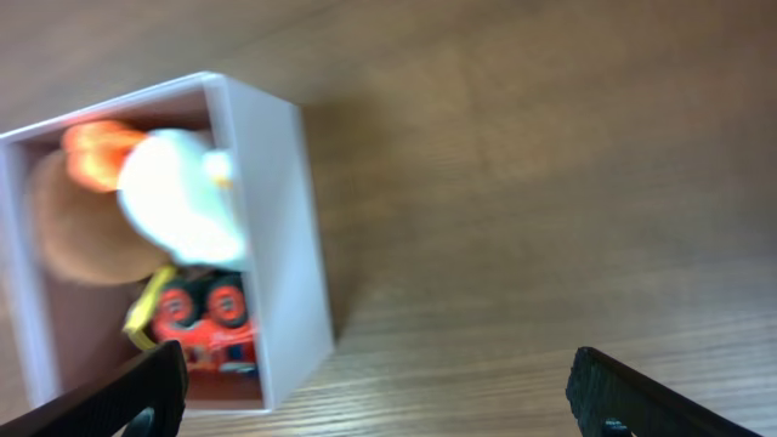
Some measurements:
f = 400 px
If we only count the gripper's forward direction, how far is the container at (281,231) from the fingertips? 14.7cm
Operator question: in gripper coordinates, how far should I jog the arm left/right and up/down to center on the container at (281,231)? 6.6cm to the left and 3.9cm down
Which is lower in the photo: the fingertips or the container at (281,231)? the fingertips
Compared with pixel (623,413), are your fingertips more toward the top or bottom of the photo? top
